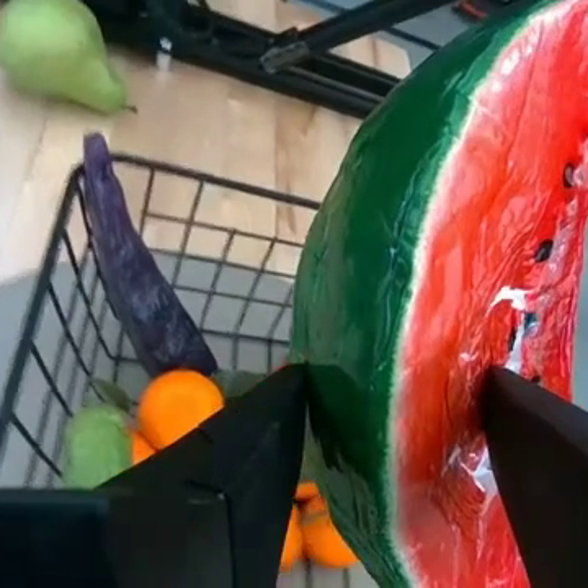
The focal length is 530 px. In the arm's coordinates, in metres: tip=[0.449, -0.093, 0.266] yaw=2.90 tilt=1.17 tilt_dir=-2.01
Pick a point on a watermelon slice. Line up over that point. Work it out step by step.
Watermelon slice: at (459, 245)
Spot straight below the gripper: (398, 390)
Error right in the image ≈ -0.007 m (measured in the arm's xy plane; from this camera angle, the point appears right of the landing spot)
Error up in the image ≈ 0.004 m
Image right, in the arm's axes = (cos(yaw), sin(yaw)) = (cos(2.90), sin(2.90)) = (-0.971, 0.239)
Image up, in the arm's axes = (-sin(yaw), cos(yaw)) = (-0.239, -0.971)
Move = error right × image right + error up × image up = -0.007 × (-0.971, 0.239) + 0.004 × (-0.239, -0.971) = (0.006, -0.006) m
Target = tip + move = (0.449, -0.093) + (0.006, -0.006) = (0.455, -0.099) m
Distance to move = √(0.006² + (-0.006)²) = 0.008 m
Lined up before the move (within 0.02 m)? 0.008 < 0.02, so yes
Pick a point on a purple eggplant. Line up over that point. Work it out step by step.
Purple eggplant: at (134, 263)
Spot straight below the gripper: (398, 390)
Error right in the image ≈ -0.073 m
Error up in the image ≈ 0.149 m
Image right, in the arm's axes = (cos(yaw), sin(yaw)) = (cos(2.90), sin(2.90)) = (-0.971, 0.239)
Image up, in the arm's axes = (-sin(yaw), cos(yaw)) = (-0.239, -0.971)
Move = error right × image right + error up × image up = -0.073 × (-0.971, 0.239) + 0.149 × (-0.239, -0.971) = (0.035, -0.162) m
Target = tip + move = (0.449, -0.093) + (0.035, -0.162) = (0.484, -0.255) m
Distance to move = √(0.035² + (-0.162)²) = 0.166 m
Lined up before the move (within 0.02 m)? 0.166 ≥ 0.02, so no
